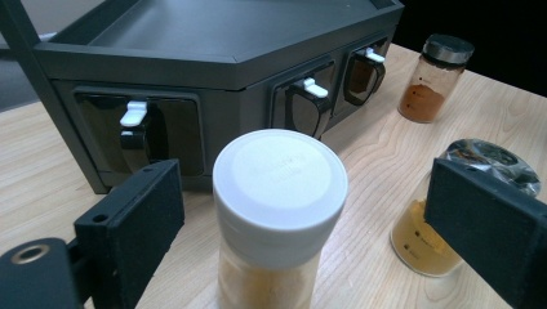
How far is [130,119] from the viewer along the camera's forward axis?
0.611 feet

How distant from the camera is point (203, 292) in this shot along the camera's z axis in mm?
210

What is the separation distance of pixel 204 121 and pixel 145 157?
0.05 metres

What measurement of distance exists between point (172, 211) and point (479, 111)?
20.34 inches

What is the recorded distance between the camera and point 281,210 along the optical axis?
0.346 ft

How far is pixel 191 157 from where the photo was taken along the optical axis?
0.776 ft

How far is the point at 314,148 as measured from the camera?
5.24 inches

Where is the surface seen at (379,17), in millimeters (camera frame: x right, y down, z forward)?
(112, -146, 294)

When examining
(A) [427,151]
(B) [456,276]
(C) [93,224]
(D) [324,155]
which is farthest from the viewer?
(A) [427,151]

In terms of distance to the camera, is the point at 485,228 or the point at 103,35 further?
the point at 103,35

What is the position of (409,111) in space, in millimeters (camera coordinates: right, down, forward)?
(197, -64, 405)

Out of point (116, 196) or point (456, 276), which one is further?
point (456, 276)

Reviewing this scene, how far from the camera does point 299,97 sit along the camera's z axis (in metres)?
0.25

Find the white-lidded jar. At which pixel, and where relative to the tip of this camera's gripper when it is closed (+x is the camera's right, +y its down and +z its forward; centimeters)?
(278, 213), offset (-0.8, 1.4, -0.9)

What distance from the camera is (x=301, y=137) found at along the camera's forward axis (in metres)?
0.14

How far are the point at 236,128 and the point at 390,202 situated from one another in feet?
0.60

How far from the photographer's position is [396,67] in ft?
1.78

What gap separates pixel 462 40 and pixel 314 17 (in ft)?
0.66
